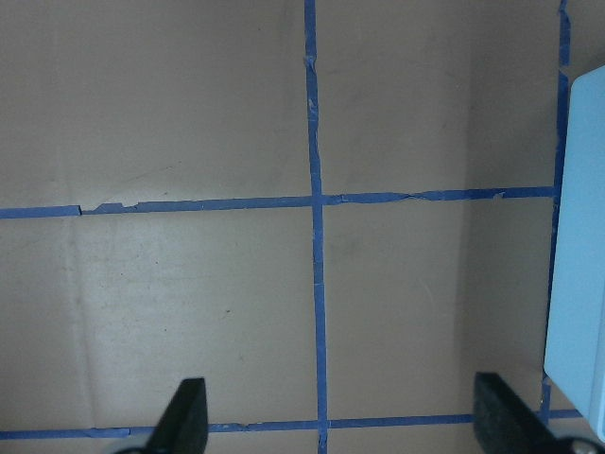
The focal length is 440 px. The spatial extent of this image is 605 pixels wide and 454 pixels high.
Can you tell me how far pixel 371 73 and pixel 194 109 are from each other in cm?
17.1

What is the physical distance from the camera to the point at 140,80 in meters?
0.408

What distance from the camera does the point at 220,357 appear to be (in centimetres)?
45.5

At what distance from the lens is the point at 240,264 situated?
439mm

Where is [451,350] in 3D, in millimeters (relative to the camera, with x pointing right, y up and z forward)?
(150, -132, 456)

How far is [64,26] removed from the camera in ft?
1.310

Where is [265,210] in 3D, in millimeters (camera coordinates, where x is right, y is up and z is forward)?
(-42, 13, 430)

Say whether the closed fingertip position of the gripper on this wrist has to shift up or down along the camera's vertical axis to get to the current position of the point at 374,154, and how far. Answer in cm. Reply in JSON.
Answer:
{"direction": "up", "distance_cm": 12.7}

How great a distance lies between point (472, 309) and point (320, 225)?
0.588ft

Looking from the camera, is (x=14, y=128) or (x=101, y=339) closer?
(x=14, y=128)

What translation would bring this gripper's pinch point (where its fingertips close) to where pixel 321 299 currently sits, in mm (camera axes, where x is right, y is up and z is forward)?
(3, -17, 286)

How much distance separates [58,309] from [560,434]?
0.550 meters

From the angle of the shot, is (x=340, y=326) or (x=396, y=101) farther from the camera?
(x=340, y=326)

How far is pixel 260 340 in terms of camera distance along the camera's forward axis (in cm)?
45.3

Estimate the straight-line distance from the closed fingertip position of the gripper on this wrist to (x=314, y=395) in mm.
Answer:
328

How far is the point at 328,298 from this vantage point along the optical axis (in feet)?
1.463

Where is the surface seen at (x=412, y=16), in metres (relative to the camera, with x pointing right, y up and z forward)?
(0.096, 0.191, 0.401)

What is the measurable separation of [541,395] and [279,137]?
0.387 meters

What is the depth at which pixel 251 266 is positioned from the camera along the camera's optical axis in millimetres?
440

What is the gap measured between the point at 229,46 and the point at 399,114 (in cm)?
17.1

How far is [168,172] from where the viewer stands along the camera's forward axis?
423 millimetres

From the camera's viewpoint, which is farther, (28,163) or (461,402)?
(461,402)

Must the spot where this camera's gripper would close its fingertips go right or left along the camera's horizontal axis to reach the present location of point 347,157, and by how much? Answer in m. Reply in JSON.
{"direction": "right", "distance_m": 0.027}

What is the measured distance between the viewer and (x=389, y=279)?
17.46 inches

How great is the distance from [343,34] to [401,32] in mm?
53
